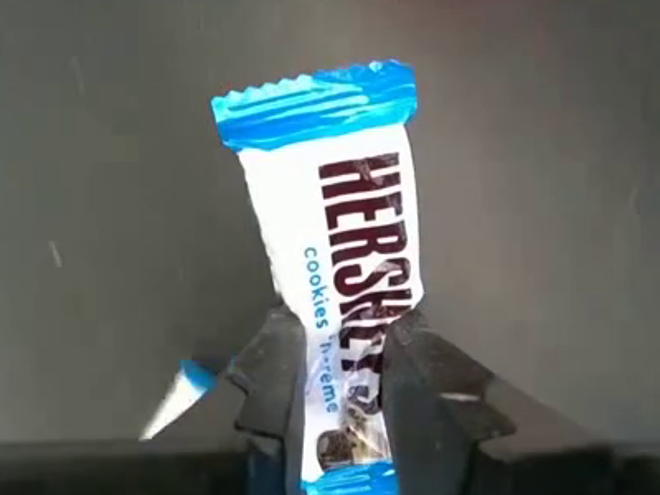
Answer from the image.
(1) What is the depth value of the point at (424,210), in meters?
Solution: 0.201 m
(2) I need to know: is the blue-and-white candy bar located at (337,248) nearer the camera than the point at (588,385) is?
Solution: yes
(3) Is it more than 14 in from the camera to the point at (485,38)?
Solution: no
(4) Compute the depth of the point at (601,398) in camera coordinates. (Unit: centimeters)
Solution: 19.9 cm
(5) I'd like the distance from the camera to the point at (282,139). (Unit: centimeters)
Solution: 9.1 cm
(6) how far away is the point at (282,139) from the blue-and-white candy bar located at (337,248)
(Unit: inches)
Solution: 0.8 in
